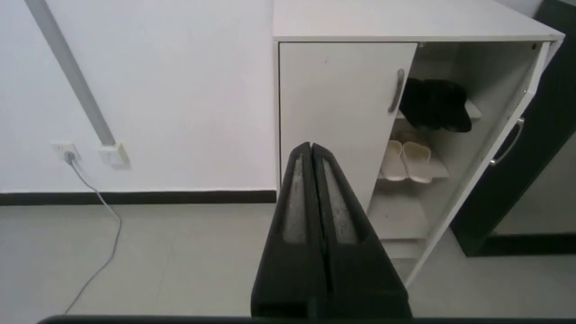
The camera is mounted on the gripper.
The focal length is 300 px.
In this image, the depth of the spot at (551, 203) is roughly seventy-nine centimetres.
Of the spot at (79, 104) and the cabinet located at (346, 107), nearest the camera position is the cabinet located at (346, 107).
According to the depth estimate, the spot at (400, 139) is eighty-six centimetres from the camera.
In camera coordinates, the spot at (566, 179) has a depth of seventy-two centimetres.
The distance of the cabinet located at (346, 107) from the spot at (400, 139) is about thirty-nine centimetres.
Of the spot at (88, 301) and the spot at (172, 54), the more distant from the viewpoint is the spot at (88, 301).
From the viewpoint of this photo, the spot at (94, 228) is one hundred three centimetres away.
